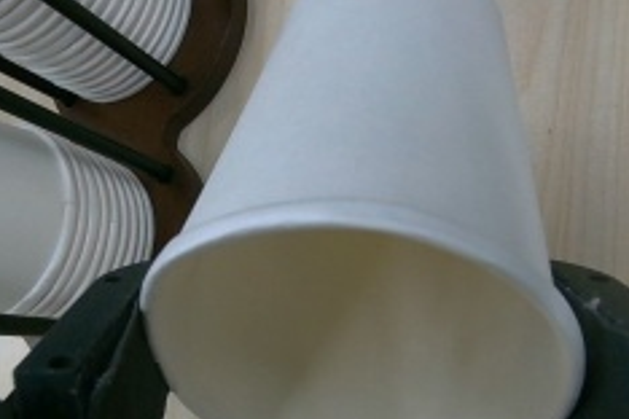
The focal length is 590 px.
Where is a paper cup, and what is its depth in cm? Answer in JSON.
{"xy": [366, 361], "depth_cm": 11.3}
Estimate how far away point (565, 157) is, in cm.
17.7
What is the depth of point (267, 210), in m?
0.068
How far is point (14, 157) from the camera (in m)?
0.182
